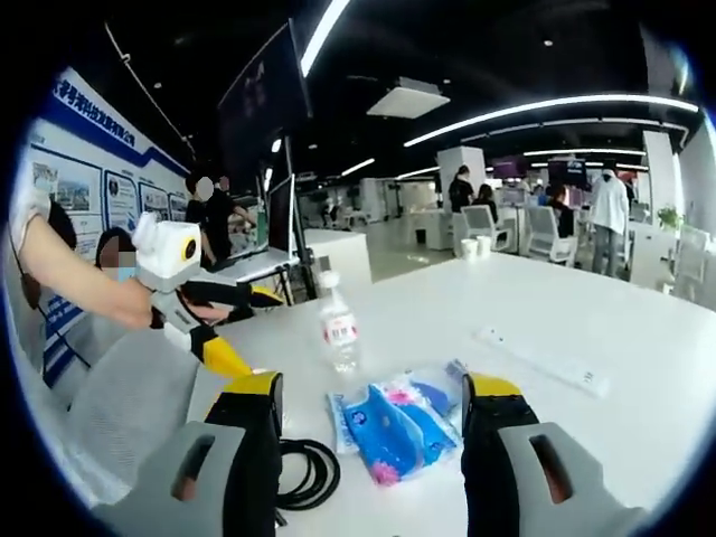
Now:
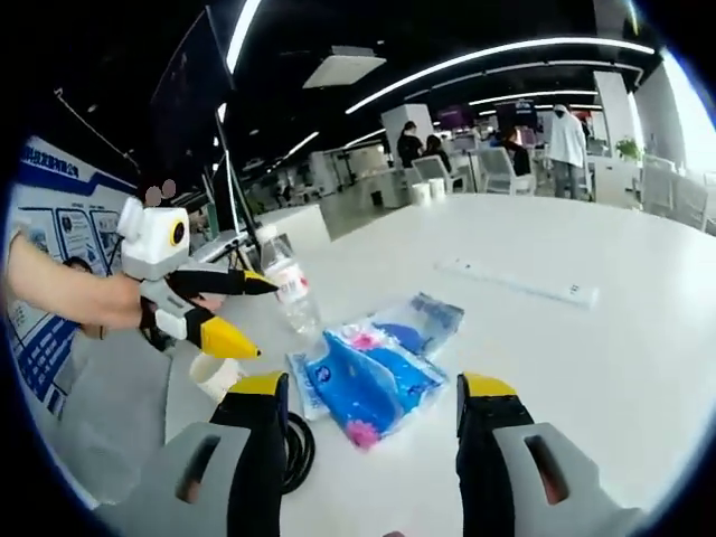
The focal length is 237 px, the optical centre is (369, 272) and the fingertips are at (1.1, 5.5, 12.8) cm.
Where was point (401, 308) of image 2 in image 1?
[436, 371]
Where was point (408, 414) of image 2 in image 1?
[429, 466]
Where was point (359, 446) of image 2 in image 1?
[381, 484]
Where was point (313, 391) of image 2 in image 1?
[347, 430]
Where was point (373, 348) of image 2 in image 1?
[407, 404]
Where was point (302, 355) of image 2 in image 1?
[341, 395]
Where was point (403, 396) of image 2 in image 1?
[426, 450]
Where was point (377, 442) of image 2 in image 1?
[397, 483]
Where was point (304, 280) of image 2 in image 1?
[355, 328]
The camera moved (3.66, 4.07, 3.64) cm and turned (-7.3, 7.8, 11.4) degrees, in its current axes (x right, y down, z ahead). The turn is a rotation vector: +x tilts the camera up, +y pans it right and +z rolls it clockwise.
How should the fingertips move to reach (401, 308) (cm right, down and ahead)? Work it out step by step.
In image 1: (436, 371)
Lens distortion: too large to triangulate
Estimated depth ≈ 34.2 cm
Right of the camera = (x - centre x) * depth / focal length = (401 - 369) * 34.2 / 237 = 4.6 cm
Down from the camera = (y - centre y) * depth / focal length = (308 - 272) * 34.2 / 237 = 5.2 cm
From the fingertips = (right, down, depth) - fingertips = (4.6, 5.2, 34.2) - (1.1, 5.5, 12.8) = (3.5, -0.3, 21.4) cm
Would closing now pinch that exact spot? no
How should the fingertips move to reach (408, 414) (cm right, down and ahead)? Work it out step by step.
In image 1: (429, 466)
Lens distortion: too large to triangulate
Estimated depth ≈ 16.6 cm
Right of the camera ≈ 3.2 cm
Down from the camera ≈ 11.5 cm
From the fingertips = (right, down, depth) - fingertips = (3.2, 11.5, 16.6) - (1.1, 5.5, 12.8) = (2.1, 6.0, 3.8) cm
Would closing now pinch that exact spot? no
